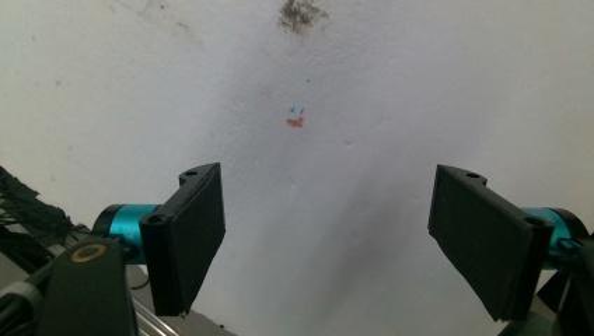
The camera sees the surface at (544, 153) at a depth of 0.135 metres.
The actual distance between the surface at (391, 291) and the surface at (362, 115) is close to 0.094 metres.
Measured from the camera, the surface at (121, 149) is 0.185 metres away.
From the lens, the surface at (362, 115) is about 0.150 metres away.
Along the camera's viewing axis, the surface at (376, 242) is 0.158 metres out.
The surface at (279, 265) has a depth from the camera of 0.173 metres.
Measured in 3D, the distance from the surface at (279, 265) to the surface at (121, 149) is 0.119 metres.
